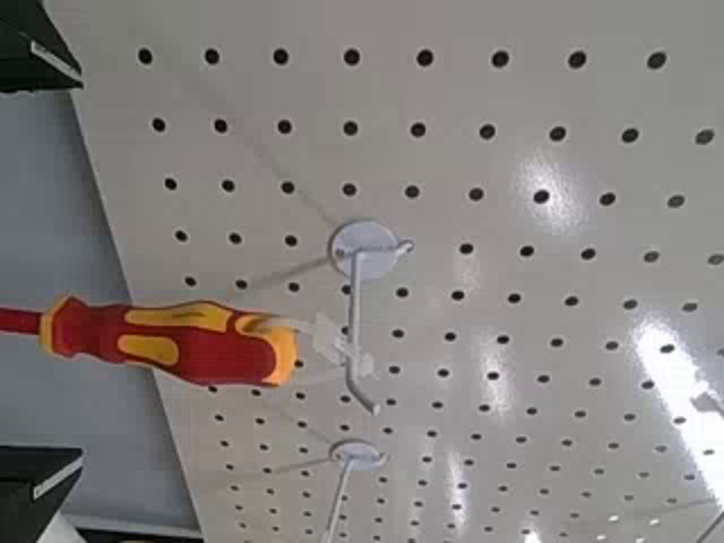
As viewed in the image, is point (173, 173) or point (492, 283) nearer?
point (173, 173)

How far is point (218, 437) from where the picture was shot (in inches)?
13.58

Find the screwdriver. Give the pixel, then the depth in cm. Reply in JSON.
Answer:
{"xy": [154, 340], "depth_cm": 17.0}

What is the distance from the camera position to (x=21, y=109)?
0.243 meters

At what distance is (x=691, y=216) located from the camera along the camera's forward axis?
0.766 ft

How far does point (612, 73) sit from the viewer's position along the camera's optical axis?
0.653 ft

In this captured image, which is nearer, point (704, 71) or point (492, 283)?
point (704, 71)

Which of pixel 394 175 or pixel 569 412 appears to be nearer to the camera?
pixel 394 175

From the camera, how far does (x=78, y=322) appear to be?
17.6cm

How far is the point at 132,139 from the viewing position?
0.219m

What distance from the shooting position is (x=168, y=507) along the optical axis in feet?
1.532

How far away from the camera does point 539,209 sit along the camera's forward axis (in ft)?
0.765

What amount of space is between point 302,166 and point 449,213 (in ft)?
0.237

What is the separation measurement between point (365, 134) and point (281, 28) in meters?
0.054

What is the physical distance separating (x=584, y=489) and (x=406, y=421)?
0.477ft

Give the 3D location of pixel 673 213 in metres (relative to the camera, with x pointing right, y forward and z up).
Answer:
(0.139, 0.233, 0.026)

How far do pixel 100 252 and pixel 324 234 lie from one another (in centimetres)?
15.2

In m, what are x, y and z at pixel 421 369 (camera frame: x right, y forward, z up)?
(0.035, 0.296, -0.059)
